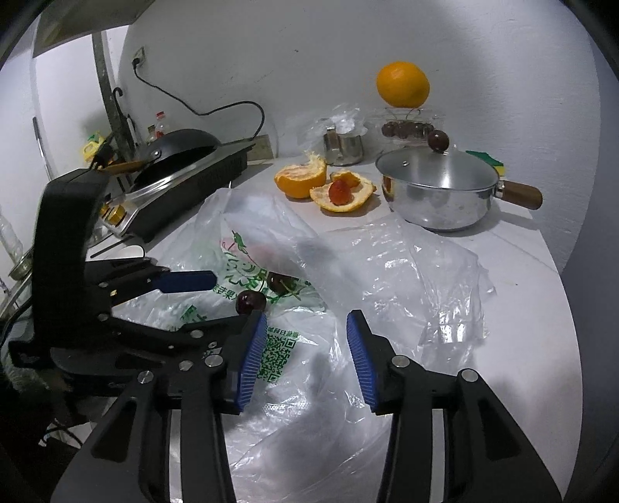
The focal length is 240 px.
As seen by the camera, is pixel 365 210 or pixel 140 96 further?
pixel 140 96

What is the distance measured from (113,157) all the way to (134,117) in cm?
22.7

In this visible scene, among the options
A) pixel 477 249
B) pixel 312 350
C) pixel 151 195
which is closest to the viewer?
pixel 312 350

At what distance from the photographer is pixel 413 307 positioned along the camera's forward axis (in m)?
0.177

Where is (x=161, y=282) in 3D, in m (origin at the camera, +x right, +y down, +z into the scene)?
(-0.121, 0.024, 0.172)

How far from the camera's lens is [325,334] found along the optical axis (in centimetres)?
18.5

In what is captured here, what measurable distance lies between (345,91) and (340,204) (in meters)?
0.346

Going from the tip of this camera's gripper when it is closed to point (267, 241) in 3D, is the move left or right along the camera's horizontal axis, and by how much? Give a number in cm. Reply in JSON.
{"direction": "left", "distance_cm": 3.3}

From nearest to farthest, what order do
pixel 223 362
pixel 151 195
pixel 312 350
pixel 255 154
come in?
pixel 223 362 < pixel 312 350 < pixel 151 195 < pixel 255 154

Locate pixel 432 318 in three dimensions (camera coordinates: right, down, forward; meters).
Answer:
(0.099, 0.051, 0.165)

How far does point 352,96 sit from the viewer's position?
46.6 centimetres

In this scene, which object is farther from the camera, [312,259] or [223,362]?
[312,259]

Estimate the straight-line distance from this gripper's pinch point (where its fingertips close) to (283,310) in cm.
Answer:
8.8

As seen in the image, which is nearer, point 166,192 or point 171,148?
point 166,192

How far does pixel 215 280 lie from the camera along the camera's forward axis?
0.684 feet

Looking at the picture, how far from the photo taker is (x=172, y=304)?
9.60 inches

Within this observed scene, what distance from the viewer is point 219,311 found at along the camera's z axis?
0.227m

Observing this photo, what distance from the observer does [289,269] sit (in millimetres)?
197

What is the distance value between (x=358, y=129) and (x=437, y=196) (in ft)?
0.904

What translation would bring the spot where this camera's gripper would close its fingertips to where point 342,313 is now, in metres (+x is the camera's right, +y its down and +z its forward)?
(0.028, 0.012, 0.058)

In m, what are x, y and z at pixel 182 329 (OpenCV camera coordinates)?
(-0.076, 0.046, 0.125)

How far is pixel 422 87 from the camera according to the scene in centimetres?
28.7

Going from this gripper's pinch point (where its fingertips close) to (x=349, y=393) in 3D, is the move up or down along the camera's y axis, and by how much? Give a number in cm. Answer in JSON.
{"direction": "down", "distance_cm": 5.8}

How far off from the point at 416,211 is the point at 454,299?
121 mm

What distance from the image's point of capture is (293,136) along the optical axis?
1.978ft

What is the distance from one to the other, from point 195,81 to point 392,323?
884 mm

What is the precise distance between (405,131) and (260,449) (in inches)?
18.46
